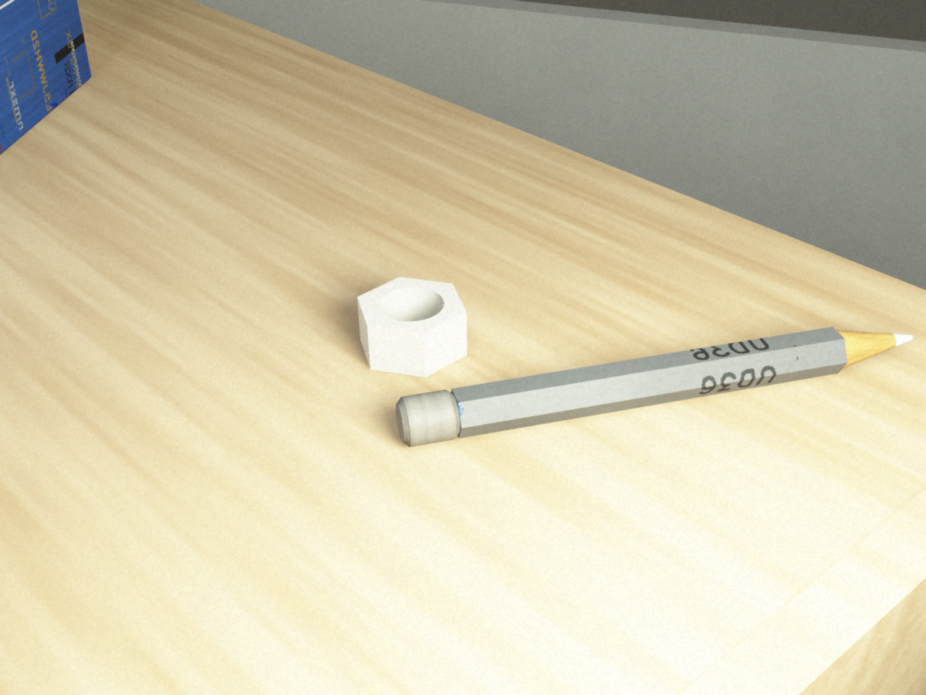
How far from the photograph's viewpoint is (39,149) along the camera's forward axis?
32.7 centimetres

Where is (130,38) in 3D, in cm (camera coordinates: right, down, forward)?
(-11.1, -10.3, 40.4)

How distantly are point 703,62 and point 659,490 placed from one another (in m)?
0.634

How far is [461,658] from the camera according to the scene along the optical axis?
172 mm

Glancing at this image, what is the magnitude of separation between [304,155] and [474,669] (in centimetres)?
18.4

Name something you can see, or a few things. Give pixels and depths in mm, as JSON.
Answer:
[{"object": "nut", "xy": [412, 338], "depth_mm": 227}]

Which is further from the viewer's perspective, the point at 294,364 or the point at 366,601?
the point at 294,364

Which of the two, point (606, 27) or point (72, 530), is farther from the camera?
point (606, 27)

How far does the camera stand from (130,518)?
0.651 ft

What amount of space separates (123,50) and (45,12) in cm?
5.4

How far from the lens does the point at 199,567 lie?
0.188m

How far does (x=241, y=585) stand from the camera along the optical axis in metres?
0.185

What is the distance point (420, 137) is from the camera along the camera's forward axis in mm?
329

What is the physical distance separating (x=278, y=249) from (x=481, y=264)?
0.154ft

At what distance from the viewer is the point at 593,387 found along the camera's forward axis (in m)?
0.215

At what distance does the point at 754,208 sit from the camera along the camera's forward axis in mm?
826

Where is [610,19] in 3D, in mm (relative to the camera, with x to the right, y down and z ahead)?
(97, -216, 796)
